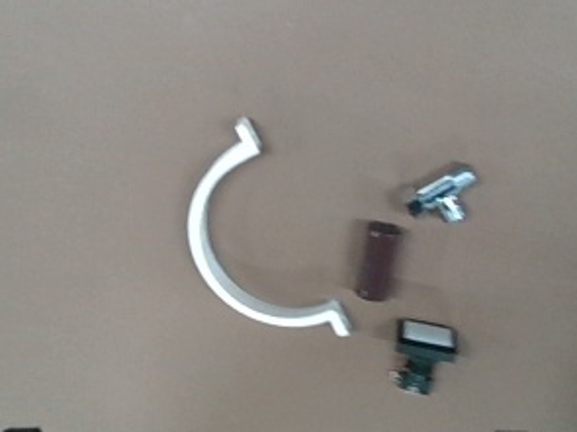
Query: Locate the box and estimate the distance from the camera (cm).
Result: The camera can't see the box from here.
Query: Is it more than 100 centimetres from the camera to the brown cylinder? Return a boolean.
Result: false
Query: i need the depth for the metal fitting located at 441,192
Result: It's roughly 59.6 centimetres from the lens.
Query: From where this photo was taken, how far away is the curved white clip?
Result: 63.5 centimetres, roughly.
